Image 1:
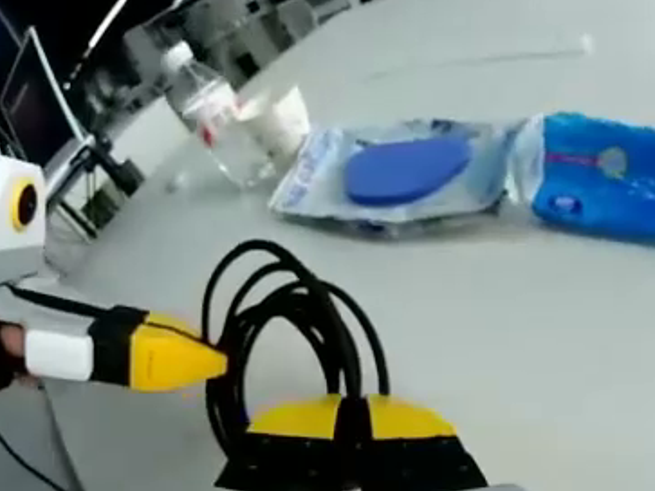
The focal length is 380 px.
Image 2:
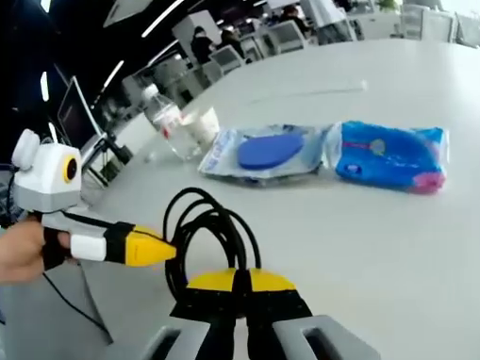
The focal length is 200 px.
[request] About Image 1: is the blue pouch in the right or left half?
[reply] right
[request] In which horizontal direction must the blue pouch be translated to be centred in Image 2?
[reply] left
